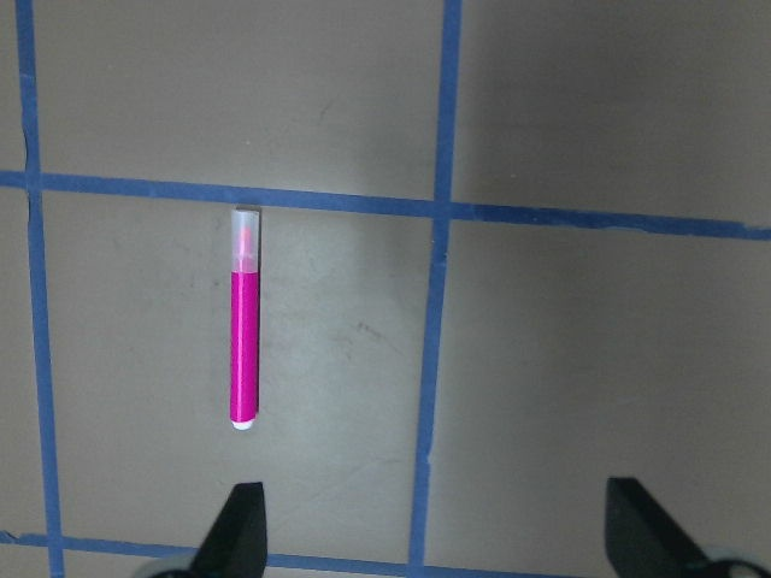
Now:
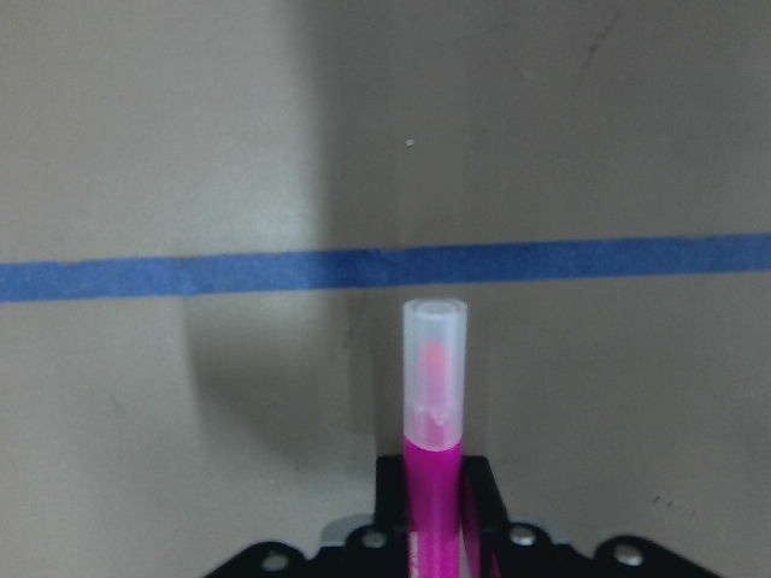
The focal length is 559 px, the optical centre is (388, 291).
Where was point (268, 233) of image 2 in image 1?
[188, 175]
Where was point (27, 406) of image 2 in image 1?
[77, 241]
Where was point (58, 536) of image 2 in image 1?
[80, 307]
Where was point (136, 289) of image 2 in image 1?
[131, 193]
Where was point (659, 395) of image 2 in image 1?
[360, 271]
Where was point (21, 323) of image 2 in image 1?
[81, 203]
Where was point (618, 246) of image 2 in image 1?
[338, 198]
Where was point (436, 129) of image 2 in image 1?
[261, 139]
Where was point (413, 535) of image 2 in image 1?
on the gripper
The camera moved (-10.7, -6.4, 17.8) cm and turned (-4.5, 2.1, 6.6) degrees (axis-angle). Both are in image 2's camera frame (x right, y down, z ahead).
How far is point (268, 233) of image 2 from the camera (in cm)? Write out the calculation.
Same point in image 1: (188, 175)
Lens distortion: small
Without the rotation = (188, 175) rotated by (4.5, -2.1, -6.6) degrees = (146, 152)
Shift in x = 146 - 268 = -122 px
Pixels from centre = 146 - 388 = -242 px
Depth = (focal length × move right - pixels from centre × move ahead) / shift = (559 × (-10.7) - (-242) × 17.8) / (-122) = (-5981.3 - (-4307.6)) / (-122) = -1673.7 / (-122) = 13.7 cm
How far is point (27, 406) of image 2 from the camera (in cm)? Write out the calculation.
Same point in image 1: (77, 241)
Lens distortion: small
Without the rotation = (77, 241) rotated by (4.5, -2.1, -6.6) degrees = (41, 233)
Shift in y = 233 - 406 = -173 px
Pixels from centre = 233 - 291 = -58 px
Depth = (focal length × move down - pixels from centre × move ahead) / shift = (559 × (-6.4) - (-58) × 17.8) / (-173) = (-3577.6 - (-1032.4)) / (-173) = -2545.2 / (-173) = 14.7 cm
